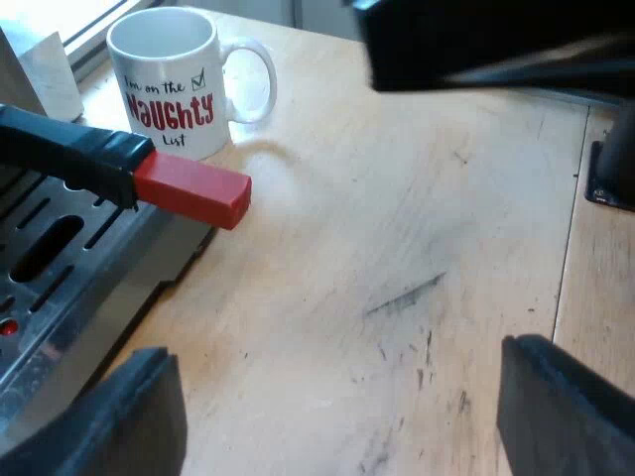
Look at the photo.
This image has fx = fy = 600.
I need to know which is nearer the camera, point [92, 347] or point [567, 330]. Return JSON. Answer: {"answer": "point [92, 347]"}
I need to know which is nearer the camera, point [492, 397] or point [530, 406]. Return JSON. Answer: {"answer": "point [530, 406]"}
What's the camera's distance to point [363, 459]? Use centimetres. Return JSON. Answer: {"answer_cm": 33.0}
Let me know the depth of point [301, 422]. Use centimetres. Return JSON. Answer: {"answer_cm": 34.4}
How far off is point [301, 456] from whoever took this picture? Use centimetres. Return JSON. Answer: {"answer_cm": 33.0}
how far point [92, 347] from point [492, 397]
Use centimetres. Return JSON. Answer: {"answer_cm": 23.0}
What is the direct line distance between point [301, 422] and point [567, 330]? Use centimetres. Return JSON. Answer: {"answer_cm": 18.2}
